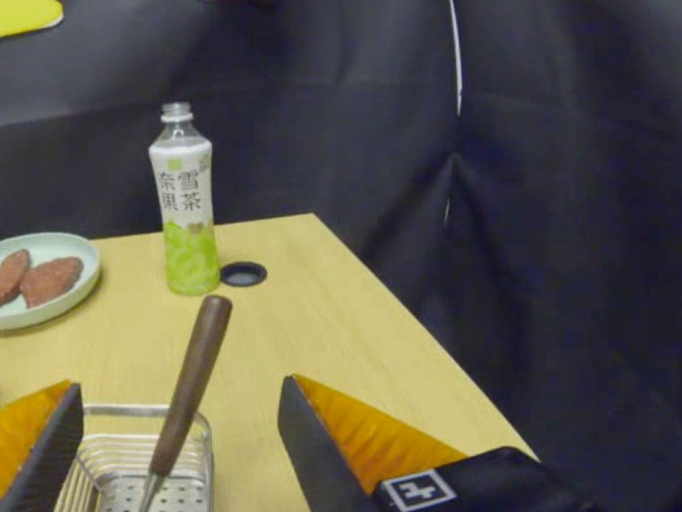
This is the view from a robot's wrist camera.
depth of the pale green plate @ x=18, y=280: 13.9 inches
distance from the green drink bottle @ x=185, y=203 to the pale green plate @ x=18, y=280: 8.8 inches
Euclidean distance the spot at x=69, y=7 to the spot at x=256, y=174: 16.8 inches
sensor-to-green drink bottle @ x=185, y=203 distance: 13.6 inches
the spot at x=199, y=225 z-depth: 14.3 inches
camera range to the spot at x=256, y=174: 25.6 inches
